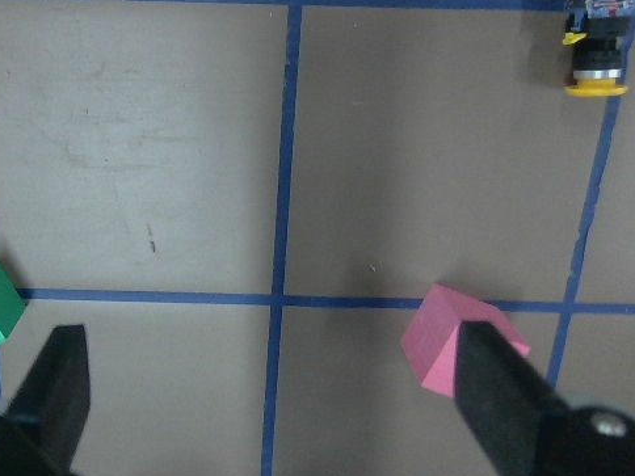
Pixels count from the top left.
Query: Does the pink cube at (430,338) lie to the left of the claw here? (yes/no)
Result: No.
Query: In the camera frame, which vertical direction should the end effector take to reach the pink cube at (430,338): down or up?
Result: Down.
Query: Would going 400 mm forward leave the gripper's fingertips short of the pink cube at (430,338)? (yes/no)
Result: No.
